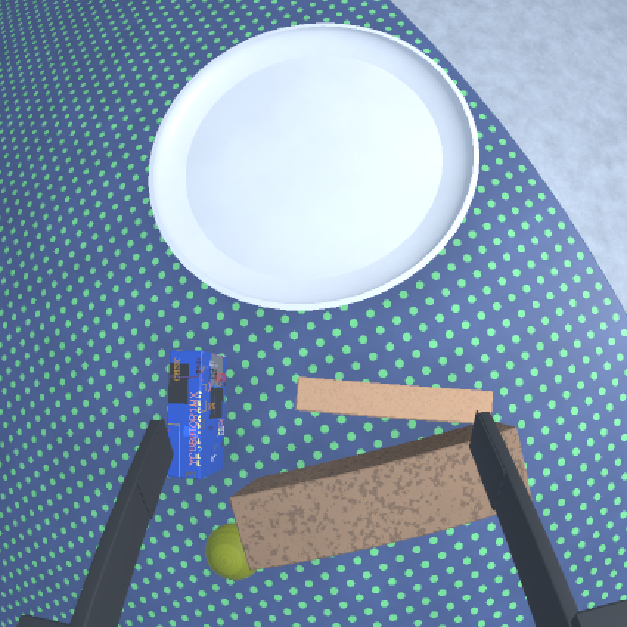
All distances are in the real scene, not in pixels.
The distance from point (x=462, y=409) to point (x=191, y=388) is 16 cm.
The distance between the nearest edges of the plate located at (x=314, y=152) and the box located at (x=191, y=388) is 4 cm.
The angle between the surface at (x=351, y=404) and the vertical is 90°.
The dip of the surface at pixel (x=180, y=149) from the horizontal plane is 25°.
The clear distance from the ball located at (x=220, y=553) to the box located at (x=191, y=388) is 4 cm.
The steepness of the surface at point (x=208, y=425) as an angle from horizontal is 90°.
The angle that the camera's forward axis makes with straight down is 12°.
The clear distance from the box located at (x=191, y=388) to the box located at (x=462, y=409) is 6 cm.
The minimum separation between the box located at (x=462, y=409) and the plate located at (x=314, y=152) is 4 cm.
